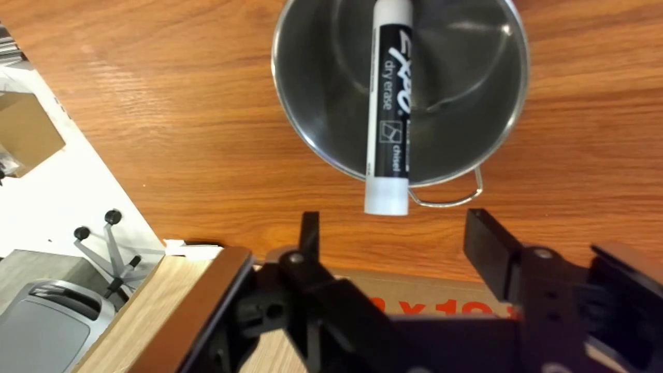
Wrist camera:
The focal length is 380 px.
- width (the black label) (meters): 0.014
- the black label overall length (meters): 0.067
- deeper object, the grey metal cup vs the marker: grey metal cup
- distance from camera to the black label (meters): 0.163
